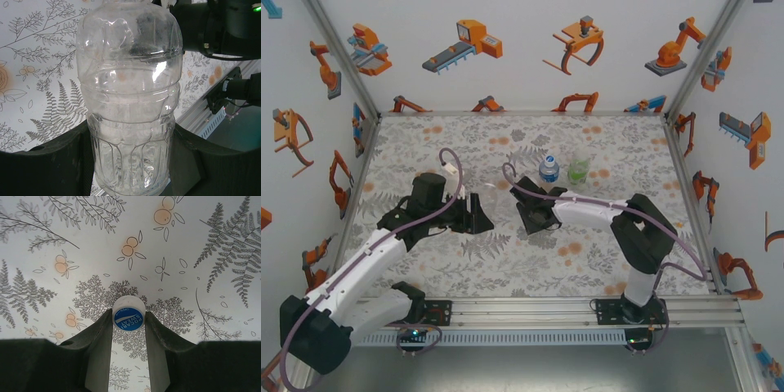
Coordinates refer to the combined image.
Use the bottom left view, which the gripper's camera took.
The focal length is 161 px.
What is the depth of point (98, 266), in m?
0.140
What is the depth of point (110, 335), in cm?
12.3
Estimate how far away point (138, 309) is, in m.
0.133
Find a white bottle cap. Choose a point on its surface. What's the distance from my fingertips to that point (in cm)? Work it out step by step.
Where the fingertips would meet: pixel (129, 313), depth ≈ 14.9 cm
White bottle cap: pixel (128, 315), depth ≈ 13.5 cm
Forward = object depth - fingertip depth = 13.5 - 14.9 = -1.4 cm
Right of the fingertips ≈ -0.1 cm
Down from the fingertips ≈ -0.1 cm
Total distance = sqrt(forward^2 + right^2 + down^2) = sqrt((-1.4)^2 + (-0.1)^2 + (-0.1)^2) = 1.4 cm
